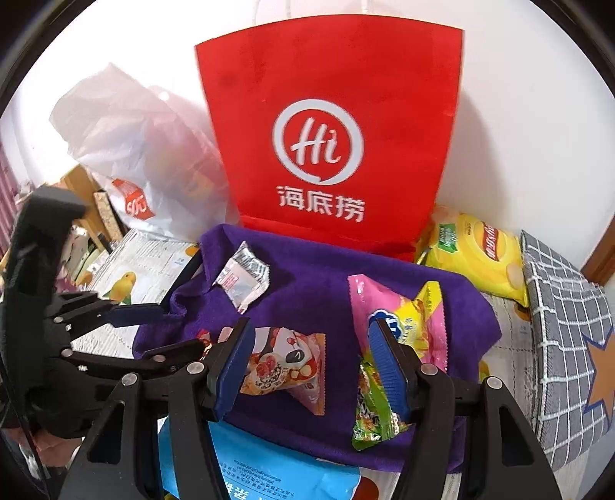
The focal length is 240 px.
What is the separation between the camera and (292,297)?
264 mm

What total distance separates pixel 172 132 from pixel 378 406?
358 mm

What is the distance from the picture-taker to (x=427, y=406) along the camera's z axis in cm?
5.7

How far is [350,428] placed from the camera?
0.169m

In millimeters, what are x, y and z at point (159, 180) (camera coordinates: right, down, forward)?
(-188, -99, 234)

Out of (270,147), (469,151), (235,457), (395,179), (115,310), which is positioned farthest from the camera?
(469,151)

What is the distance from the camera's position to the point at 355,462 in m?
0.125

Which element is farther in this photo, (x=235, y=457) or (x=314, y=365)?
(x=314, y=365)

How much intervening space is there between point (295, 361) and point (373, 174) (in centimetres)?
16.4

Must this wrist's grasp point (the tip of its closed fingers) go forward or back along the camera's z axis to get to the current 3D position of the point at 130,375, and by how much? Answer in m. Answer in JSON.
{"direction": "back", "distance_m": 0.068}

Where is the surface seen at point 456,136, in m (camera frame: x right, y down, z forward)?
(0.186, -0.162, 0.233)

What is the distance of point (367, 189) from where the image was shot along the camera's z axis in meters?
0.204

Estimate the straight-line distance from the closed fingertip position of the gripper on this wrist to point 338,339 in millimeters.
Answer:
111

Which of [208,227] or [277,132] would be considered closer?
[277,132]

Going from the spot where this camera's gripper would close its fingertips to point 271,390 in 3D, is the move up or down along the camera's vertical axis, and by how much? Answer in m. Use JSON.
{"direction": "down", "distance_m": 0.055}

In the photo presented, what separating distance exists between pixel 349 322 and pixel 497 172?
29.2 centimetres

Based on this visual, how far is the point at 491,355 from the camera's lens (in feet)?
0.639

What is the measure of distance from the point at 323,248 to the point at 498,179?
274 mm

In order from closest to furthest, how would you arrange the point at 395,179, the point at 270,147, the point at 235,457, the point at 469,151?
the point at 235,457, the point at 395,179, the point at 270,147, the point at 469,151

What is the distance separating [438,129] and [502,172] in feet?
0.665

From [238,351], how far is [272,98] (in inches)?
7.55

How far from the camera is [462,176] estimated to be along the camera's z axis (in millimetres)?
267

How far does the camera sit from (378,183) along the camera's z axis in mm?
195

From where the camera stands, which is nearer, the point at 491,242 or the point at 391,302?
the point at 391,302

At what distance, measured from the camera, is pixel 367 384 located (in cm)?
15.9

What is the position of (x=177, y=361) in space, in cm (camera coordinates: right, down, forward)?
(-8.7, 6.4, 12.5)

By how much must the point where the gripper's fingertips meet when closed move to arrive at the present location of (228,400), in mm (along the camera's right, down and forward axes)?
(-31, 13, -60)
